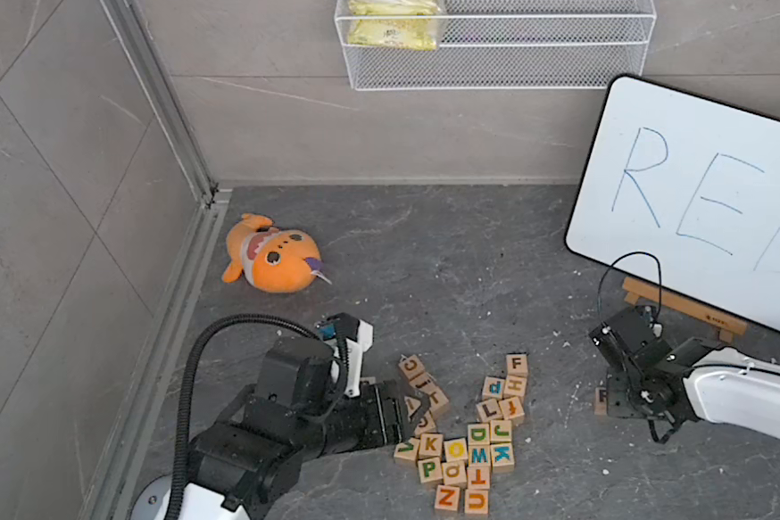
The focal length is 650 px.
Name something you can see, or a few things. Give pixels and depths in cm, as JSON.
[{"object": "orange plush toy", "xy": [275, 259], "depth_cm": 101.1}, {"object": "white wire mesh basket", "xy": [392, 43], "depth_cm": 88.2}, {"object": "whiteboard with RED written", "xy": [776, 225], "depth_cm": 92.2}, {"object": "wooden block green P", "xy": [430, 470], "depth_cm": 86.2}]
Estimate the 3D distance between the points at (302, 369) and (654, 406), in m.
0.365
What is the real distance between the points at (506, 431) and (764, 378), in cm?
40.4
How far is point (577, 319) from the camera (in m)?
1.047
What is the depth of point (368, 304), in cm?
106.9
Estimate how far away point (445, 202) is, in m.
1.213
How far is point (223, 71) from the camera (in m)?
1.090
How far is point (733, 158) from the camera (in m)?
0.920
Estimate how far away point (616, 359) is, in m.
0.761
